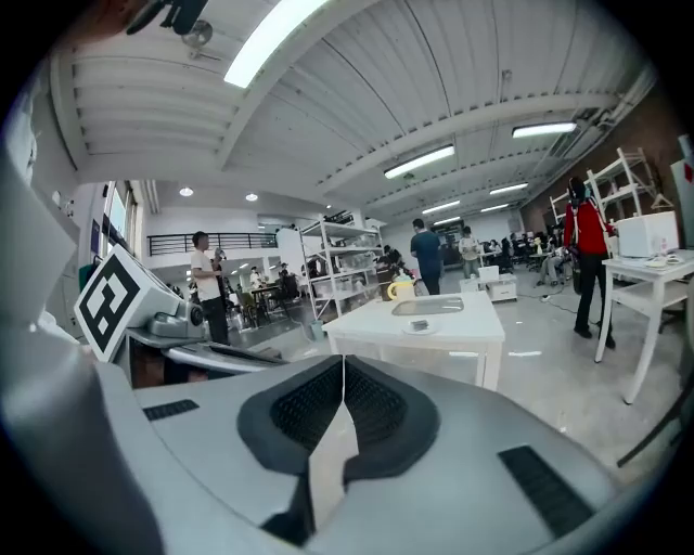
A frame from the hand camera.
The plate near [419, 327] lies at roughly 0.58 metres from the camera.
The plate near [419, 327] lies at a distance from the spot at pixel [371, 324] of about 0.25 metres.
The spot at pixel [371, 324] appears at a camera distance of 0.77 metres.
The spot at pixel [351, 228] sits 3.05 metres from the camera.
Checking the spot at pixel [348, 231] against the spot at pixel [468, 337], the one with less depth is the spot at pixel [468, 337].
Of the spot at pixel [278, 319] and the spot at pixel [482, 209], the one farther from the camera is the spot at pixel [482, 209].
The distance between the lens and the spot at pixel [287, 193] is 2.88 metres.
